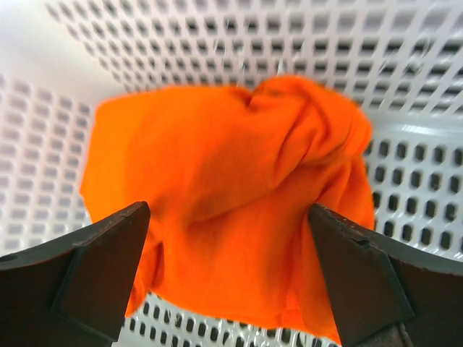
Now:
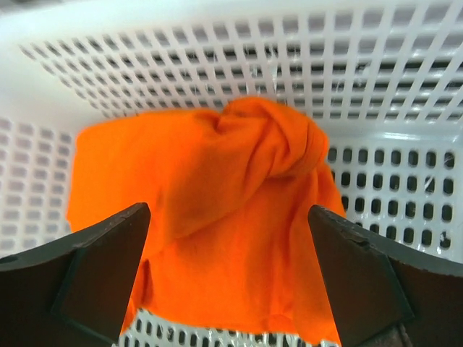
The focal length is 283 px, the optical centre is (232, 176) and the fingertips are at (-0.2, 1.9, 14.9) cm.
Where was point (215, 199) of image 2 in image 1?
[241, 183]
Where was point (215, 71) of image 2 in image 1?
[253, 45]
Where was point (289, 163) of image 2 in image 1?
[327, 149]
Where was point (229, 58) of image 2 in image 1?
[270, 31]
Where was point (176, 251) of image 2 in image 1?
[194, 235]
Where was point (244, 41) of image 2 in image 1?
[291, 10]
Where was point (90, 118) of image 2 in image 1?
[110, 91]
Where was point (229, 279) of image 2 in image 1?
[247, 269]
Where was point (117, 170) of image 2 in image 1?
[137, 146]
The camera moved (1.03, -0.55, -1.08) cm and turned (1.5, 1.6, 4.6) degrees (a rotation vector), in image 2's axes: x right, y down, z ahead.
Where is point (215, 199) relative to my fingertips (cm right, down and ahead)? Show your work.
Match in image 1: (241, 183)
Lens distortion: small
Without the rotation = (241, 183) rotated by (-1.5, -1.6, -4.6) degrees = (234, 190)
Disparity in x = 234 - 215 = 19 px
Pixels from centre = 234 - 232 = 2 px
Depth = (focal length × move right - pixels from centre × move ahead) / disparity = (283 × 1.03 - 2 × (-1.08)) / 19 = (291.49 - (-2.16)) / 19 = 293.65 / 19 = 15.5 cm
Right of the camera = (x - centre x) × depth / focal length = (215 - 232) × 15.5 / 283 = -0.9 cm
Down from the camera = (y - centre y) × depth / focal length = (199 - 176) × 15.5 / 283 = 1.3 cm
From the fingertips = (right, down, depth) - fingertips = (-0.9, 1.3, 15.5) - (-0.2, 1.9, 14.9) = (-0.7, -0.6, 0.6) cm
Between the fingers? maybe
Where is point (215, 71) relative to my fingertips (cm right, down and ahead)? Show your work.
Match in image 1: (253, 45)
Lens distortion: small
Without the rotation = (253, 45) rotated by (-1.5, -1.6, -4.6) degrees = (235, 53)
Disparity in x = 235 - 215 = 20 px
Pixels from centre = 235 - 232 = 3 px
Depth = (focal length × move right - pixels from centre × move ahead) / disparity = (283 × 1.03 - 3 × (-1.08)) / 20 = (291.49 - (-3.24)) / 20 = 294.73 / 20 = 14.7 cm
Right of the camera = (x - centre x) × depth / focal length = (215 - 232) × 14.7 / 283 = -0.9 cm
Down from the camera = (y - centre y) × depth / focal length = (71 - 176) × 14.7 / 283 = -5.5 cm
From the fingertips = (right, down, depth) - fingertips = (-0.9, -5.5, 14.7) - (-0.2, 1.9, 14.9) = (-0.7, -7.4, -0.2) cm
Between the fingers? no
